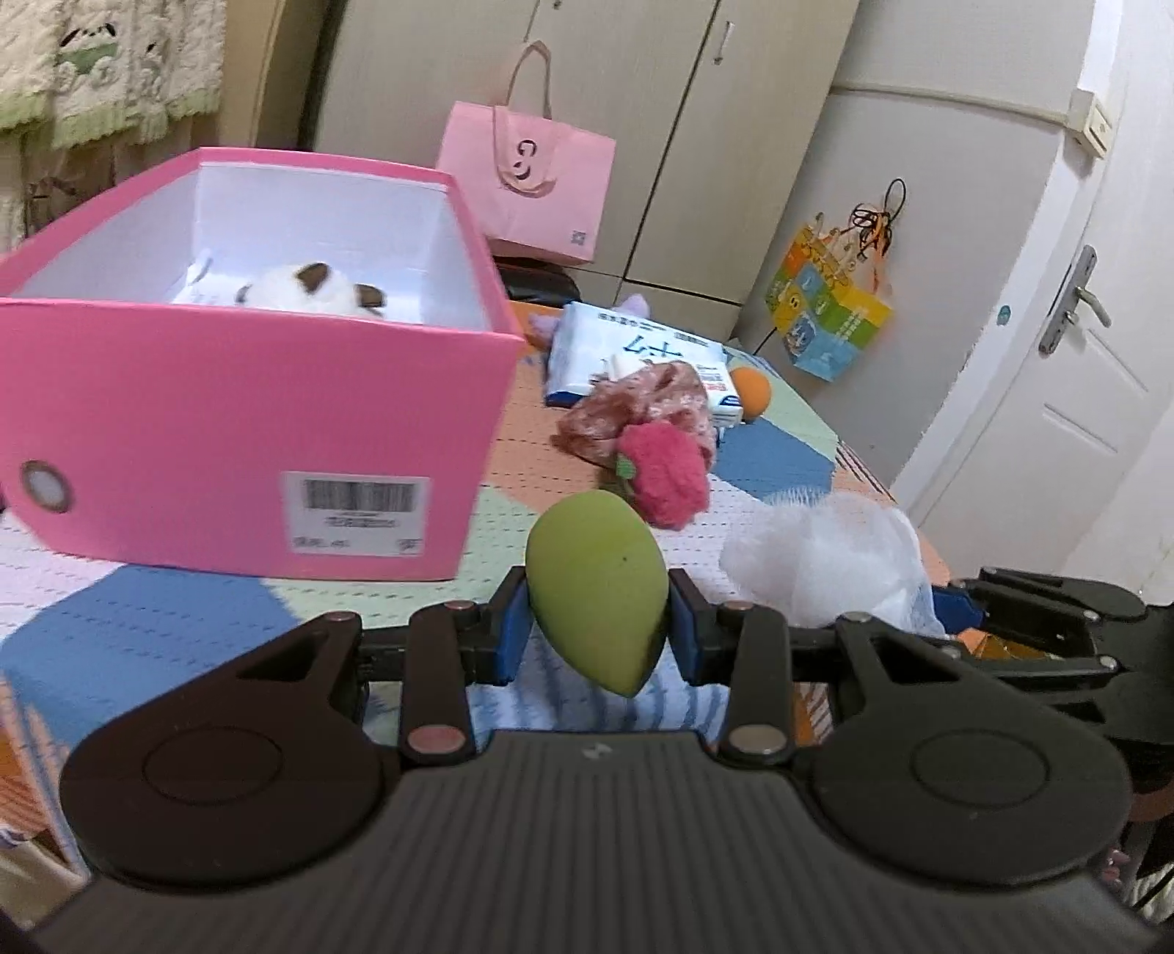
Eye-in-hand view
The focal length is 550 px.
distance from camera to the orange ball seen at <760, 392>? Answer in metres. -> roughly 0.399 metres
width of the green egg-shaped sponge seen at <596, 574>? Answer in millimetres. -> roughly 35 millimetres
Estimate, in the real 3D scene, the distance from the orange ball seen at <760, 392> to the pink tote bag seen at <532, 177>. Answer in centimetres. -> roughly 69.4 centimetres
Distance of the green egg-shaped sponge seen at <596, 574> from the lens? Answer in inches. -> roughly 5.0 inches
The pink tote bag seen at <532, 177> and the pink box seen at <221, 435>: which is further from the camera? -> the pink tote bag
